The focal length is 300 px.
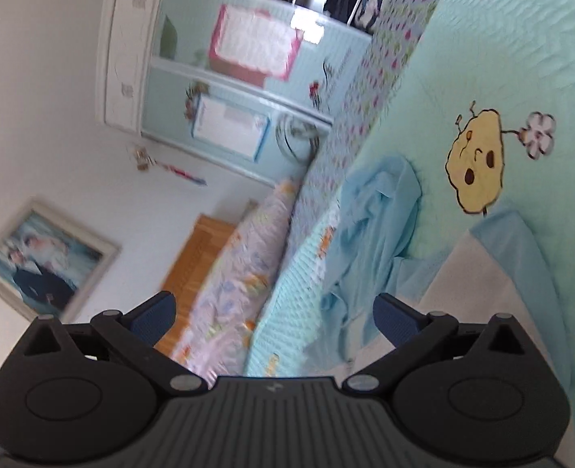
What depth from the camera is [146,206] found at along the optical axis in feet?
6.978

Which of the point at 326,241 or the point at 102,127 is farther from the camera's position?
the point at 102,127

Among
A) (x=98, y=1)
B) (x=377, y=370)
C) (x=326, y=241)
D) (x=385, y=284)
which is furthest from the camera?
(x=98, y=1)

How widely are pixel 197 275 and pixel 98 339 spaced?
1716 mm

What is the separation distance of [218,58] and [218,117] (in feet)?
1.629

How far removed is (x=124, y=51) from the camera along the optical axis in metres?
1.895

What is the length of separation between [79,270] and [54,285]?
19.8 centimetres

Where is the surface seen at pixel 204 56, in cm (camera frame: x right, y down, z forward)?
(-61.3, -132.3, 192.0)

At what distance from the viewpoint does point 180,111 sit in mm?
2251

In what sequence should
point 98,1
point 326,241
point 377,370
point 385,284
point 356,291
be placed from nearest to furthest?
point 377,370, point 385,284, point 356,291, point 326,241, point 98,1

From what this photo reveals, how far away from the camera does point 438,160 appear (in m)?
0.226

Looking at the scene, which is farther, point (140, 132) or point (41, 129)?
point (140, 132)

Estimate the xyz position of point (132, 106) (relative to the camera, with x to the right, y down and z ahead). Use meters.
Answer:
(-1.364, -1.116, 2.236)

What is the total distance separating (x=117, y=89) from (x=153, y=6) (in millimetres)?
831

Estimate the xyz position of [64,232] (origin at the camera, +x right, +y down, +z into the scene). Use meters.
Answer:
(-1.508, 0.005, 1.643)

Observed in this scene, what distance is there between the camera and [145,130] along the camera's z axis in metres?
2.411

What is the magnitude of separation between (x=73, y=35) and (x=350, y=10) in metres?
2.168

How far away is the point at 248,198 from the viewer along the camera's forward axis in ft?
8.699

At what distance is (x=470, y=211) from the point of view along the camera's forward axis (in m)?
0.164

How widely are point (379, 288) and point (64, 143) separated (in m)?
2.927

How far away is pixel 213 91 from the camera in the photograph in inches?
83.10

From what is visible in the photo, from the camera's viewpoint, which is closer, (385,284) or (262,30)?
(385,284)

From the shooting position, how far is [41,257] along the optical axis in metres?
1.445
